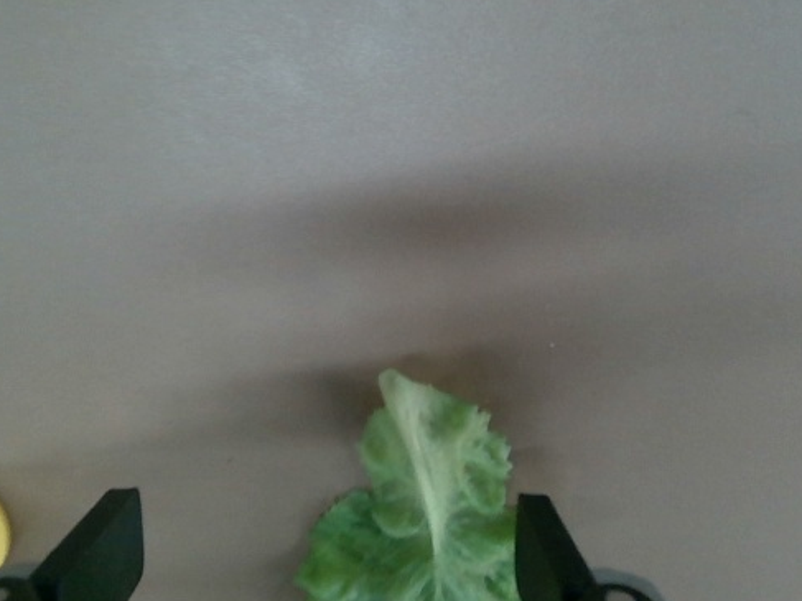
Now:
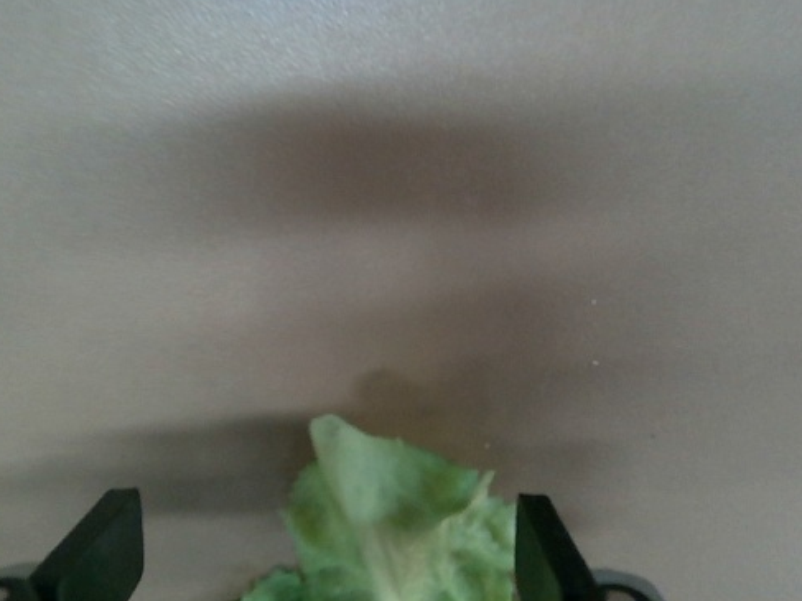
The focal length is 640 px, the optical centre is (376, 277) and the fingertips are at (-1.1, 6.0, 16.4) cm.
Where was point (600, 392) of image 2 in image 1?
[556, 364]
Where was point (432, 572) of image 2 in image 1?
[453, 476]
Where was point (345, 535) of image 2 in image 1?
[398, 455]
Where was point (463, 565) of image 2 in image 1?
[473, 476]
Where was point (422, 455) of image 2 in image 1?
[445, 396]
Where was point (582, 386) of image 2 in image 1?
[544, 358]
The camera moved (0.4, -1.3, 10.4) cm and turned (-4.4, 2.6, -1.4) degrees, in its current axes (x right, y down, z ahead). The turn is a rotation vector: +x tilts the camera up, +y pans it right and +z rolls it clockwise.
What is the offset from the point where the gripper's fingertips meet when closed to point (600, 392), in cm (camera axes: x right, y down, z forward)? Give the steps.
Same point in image 1: (556, 364)
Lens distortion: small
With the camera's turn undone = (556, 364) rotated by (4.4, -2.6, 1.4) degrees = (522, 318)
Shift in x = 522 - 600 = -78 px
Pixels from centre = 522 - 376 = 146 px
Depth = (focal length · move right - pixels from centre · move ahead) / shift = (640 · 0.4 - 146 · 10.4) / (-78) = (256 - 1518.4) / (-78) = -1262.4 / (-78) = 16.2 cm
Right of the camera = (x - centre x) · depth / focal length = (600 - 376) · 16.2 / 640 = 5.7 cm
Down from the camera = (y - centre y) · depth / focal length = (392 - 277) · 16.2 / 640 = 2.9 cm
Offset = (right, down, depth) - fingertips = (5.7, 2.9, 16.2) - (-1.1, 6.0, 16.4) = (6.8, -3.1, -0.2) cm
Would the fingertips close on that exact spot? no
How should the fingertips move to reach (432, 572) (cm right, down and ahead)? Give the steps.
Same point in image 1: (453, 476)
Lens distortion: small
With the camera's turn undone = (453, 476) rotated by (4.4, -2.6, 1.4) degrees = (418, 424)
Shift in y = 424 - 572 = -148 px
Pixels from centre = 424 - 277 = 147 px
Depth = (focal length · move down - pixels from centre · move ahead) / shift = (640 · (-1.3) - 147 · 10.4) / (-148) = (-832 - 1528.8) / (-148) = -2360.8 / (-148) = 16.0 cm
Right of the camera = (x - centre x) · depth / focal length = (432 - 376) · 16.0 / 640 = 1.4 cm
Down from the camera = (y - centre y) · depth / focal length = (572 - 277) · 16.0 / 640 = 7.4 cm
Offset = (right, down, depth) - fingertips = (1.4, 7.4, 16.0) - (-1.1, 6.0, 16.4) = (2.5, 1.4, -0.4) cm
Would the fingertips close on that exact spot? maybe
